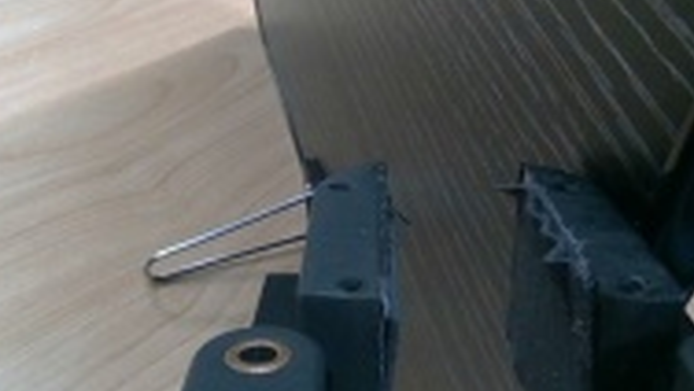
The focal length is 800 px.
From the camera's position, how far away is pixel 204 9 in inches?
16.27

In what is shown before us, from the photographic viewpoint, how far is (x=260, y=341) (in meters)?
0.08

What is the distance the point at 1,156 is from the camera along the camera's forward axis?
309mm

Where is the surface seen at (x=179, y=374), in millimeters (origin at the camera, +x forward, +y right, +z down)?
(268, -56, 60)

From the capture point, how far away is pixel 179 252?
0.30 m

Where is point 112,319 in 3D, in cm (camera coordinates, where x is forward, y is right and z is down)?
(27.5, -8.0, 4.2)

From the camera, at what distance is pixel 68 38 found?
367 mm

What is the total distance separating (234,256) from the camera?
0.31 m

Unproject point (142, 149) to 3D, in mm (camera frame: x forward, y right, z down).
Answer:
(333, -84, -19)

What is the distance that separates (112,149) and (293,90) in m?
0.08

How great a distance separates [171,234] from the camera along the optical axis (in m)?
0.31

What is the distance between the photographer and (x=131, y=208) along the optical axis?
0.31 m

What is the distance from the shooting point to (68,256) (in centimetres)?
28.7

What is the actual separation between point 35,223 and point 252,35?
6.45 inches
